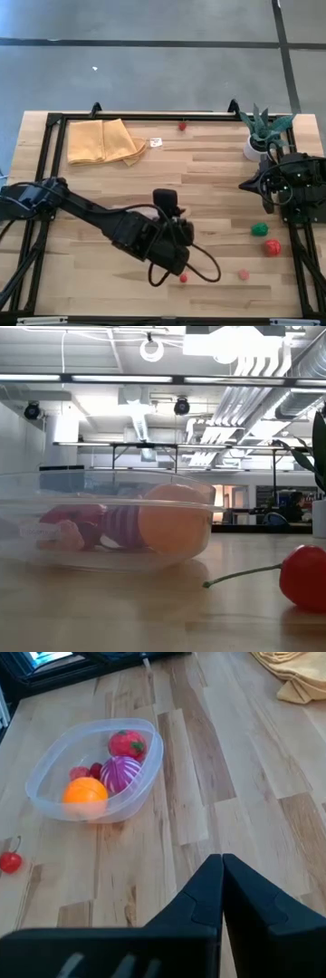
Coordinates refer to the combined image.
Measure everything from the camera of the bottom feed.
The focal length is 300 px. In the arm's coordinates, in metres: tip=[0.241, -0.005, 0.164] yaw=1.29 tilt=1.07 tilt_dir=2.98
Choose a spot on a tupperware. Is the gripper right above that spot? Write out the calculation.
Tupperware: pixel (46, 788)
Spot straight below the gripper: (255, 975)
Gap right in the picture ~ -0.262 m
Gap up in the picture ~ 0.241 m
Picture right, in the arm's axes = (cos(yaw), sin(yaw)) = (cos(1.29), sin(1.29)) = (0.277, 0.961)
Picture up, in the arm's axes = (-sin(yaw), cos(yaw)) = (-0.961, 0.277)
Move = gap right * picture right + gap up * picture up = -0.262 * (0.277, 0.961) + 0.241 * (-0.961, 0.277) = (-0.304, -0.185) m
Target = tip + move = (0.241, -0.005) + (-0.304, -0.185) = (-0.063, -0.190) m
Distance to move = sqrt((-0.304)**2 + (-0.185)**2) = 0.356 m
Lined up (within 0.02 m)? 0.356 >= 0.02, so no
